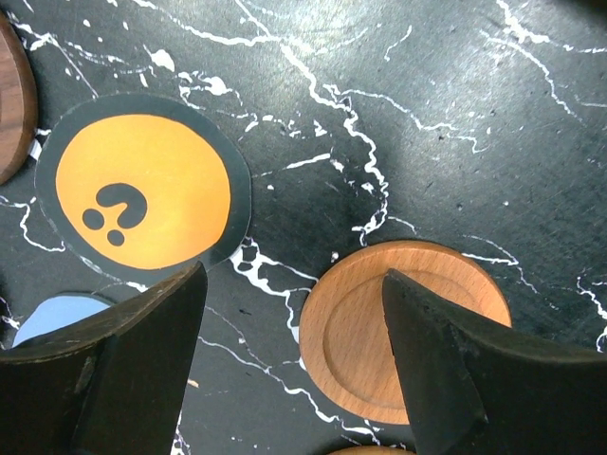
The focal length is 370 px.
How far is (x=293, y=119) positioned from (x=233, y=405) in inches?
5.54

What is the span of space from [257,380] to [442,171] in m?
0.127

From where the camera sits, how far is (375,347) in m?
0.162

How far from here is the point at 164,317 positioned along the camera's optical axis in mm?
107

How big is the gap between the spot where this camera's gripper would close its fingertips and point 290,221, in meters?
0.023

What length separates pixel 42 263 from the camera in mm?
169

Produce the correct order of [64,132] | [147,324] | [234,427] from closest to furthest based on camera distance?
[147,324], [64,132], [234,427]

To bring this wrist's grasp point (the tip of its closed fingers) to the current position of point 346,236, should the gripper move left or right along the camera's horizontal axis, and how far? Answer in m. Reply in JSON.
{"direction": "right", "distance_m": 0.022}

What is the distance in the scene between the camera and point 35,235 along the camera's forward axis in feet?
0.541

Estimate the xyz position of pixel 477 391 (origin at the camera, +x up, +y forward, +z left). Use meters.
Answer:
(-0.031, 0.071, -0.035)

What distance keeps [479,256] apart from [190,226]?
0.396 feet

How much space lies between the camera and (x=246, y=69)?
137mm

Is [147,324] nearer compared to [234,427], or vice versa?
[147,324]

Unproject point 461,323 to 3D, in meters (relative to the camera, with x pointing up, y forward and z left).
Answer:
(-0.022, 0.089, -0.040)

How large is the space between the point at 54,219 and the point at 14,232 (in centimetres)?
2.2

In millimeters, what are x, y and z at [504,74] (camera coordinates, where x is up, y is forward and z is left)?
(55, 130, -73)

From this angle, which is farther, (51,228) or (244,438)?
(244,438)

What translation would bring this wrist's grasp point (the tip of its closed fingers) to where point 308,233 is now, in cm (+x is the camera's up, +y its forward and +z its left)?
(1.7, 0.5, -0.7)

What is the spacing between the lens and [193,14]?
0.132 meters

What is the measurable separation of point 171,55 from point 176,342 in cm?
10.3

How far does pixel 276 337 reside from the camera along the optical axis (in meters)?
0.172

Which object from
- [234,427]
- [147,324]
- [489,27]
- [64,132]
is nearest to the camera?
[147,324]

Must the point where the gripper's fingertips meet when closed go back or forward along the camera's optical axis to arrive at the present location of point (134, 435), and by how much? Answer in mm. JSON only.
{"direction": "back", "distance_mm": 62}

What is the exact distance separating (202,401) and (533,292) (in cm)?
16.2

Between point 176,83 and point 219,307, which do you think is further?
point 219,307

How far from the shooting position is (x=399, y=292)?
0.125 metres

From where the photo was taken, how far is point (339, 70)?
0.134 meters
